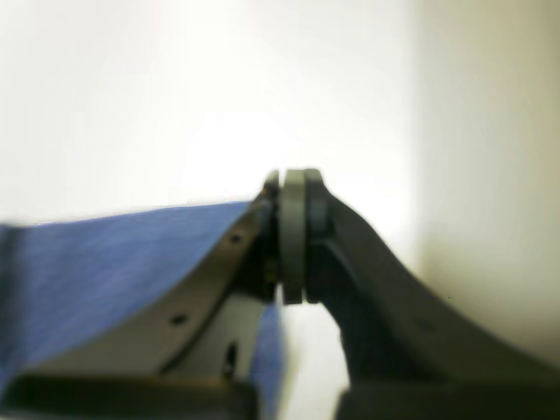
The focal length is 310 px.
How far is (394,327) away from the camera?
5.7 cm

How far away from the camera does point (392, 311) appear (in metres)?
0.06

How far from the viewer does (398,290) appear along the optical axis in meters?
0.07

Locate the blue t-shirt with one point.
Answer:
(70, 263)

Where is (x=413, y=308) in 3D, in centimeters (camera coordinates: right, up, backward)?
(2.6, -2.0, -6.1)

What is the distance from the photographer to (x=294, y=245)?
9.1cm

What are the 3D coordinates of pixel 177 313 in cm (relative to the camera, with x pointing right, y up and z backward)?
(-2.0, -2.0, -6.2)

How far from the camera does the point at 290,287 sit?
0.10 metres

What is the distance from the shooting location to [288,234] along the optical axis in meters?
0.09

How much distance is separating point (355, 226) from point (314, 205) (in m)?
0.01

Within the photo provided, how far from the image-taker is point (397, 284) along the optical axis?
0.220ft

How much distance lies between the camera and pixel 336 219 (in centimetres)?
8.9

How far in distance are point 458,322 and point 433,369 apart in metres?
0.01
